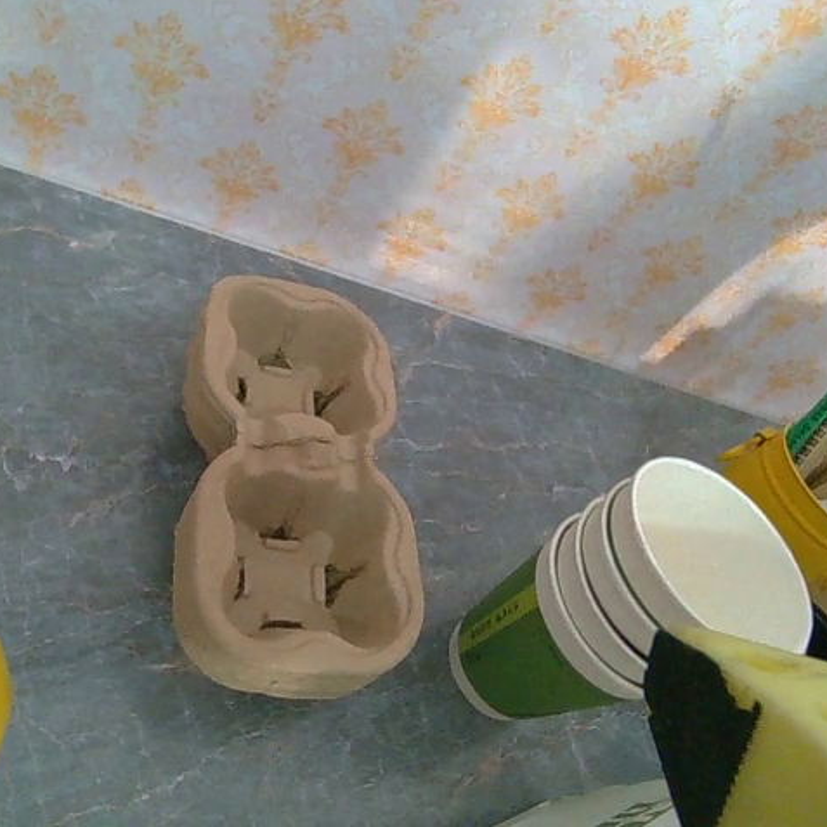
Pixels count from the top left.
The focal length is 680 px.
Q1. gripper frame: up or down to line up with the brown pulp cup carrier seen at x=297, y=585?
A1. down

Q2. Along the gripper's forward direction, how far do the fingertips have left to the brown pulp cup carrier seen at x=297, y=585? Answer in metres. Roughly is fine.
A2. 0.19

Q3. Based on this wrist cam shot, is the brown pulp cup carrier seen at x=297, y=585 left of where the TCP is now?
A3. yes

